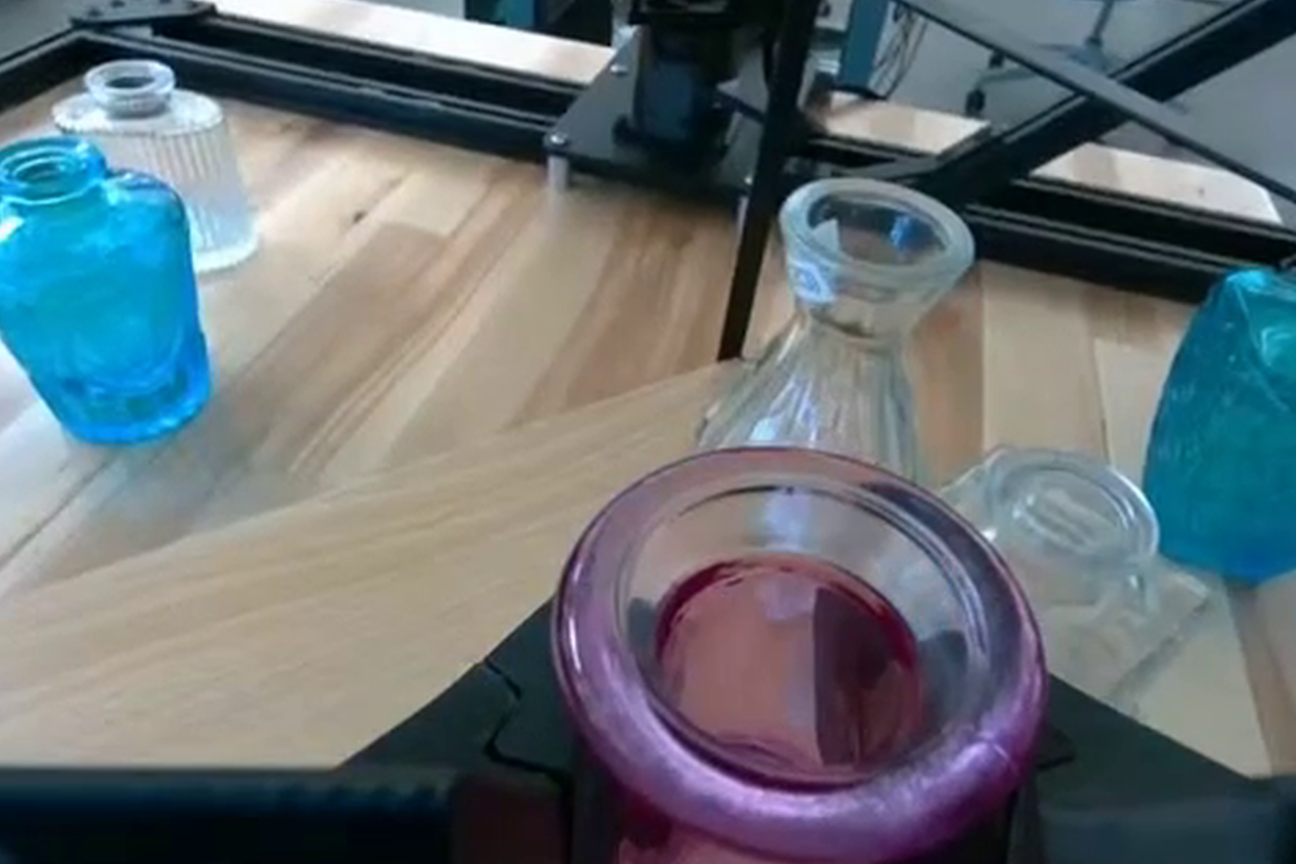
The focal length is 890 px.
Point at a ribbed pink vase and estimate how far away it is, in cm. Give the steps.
Pixel: (804, 675)
Endpoints: (562, 687), (1044, 687)
Size in the image = 1044 - 562 = 482 px
Physical size ≈ 3.6 cm
Distance from the camera = focal length × physical size / size in the image = 890 × 3.6 / 482 = 6.6 cm
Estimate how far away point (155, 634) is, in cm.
21.9
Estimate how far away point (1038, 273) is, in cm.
47.4
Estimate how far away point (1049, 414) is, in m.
0.39
